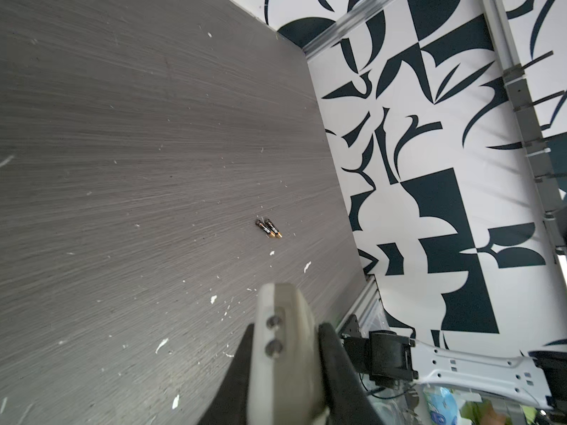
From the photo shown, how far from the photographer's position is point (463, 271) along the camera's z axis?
644mm

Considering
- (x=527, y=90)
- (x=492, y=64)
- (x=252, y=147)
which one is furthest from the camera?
(x=492, y=64)

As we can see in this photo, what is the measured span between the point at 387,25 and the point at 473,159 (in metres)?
0.418

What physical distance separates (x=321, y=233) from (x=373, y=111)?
0.394 meters

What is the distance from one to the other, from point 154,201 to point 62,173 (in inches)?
3.38

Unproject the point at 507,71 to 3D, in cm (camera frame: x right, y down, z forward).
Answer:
(49.8, -29.3, 50.5)

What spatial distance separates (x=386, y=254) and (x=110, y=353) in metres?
0.720

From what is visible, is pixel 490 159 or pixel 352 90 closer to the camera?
pixel 490 159

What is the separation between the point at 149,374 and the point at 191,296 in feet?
0.265

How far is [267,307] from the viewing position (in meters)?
0.081

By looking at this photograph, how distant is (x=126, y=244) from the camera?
0.263m

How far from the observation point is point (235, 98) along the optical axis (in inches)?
17.51

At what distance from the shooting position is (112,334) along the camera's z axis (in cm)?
24.1

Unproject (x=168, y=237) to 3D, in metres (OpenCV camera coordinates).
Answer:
(-0.143, 0.029, 0.299)

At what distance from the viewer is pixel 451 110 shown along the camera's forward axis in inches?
23.42

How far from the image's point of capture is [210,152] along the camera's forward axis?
0.375 m

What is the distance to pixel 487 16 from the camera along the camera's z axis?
50.9cm

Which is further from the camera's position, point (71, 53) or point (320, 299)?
point (320, 299)

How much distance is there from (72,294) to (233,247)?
189 millimetres

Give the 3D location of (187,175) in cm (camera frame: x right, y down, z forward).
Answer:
(-13.4, -5.0, 33.7)

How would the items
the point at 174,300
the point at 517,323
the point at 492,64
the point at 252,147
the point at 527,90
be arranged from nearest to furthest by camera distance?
the point at 174,300 < the point at 252,147 < the point at 527,90 < the point at 492,64 < the point at 517,323

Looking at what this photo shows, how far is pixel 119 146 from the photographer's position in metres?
0.274

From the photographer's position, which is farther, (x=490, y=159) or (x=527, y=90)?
(x=490, y=159)
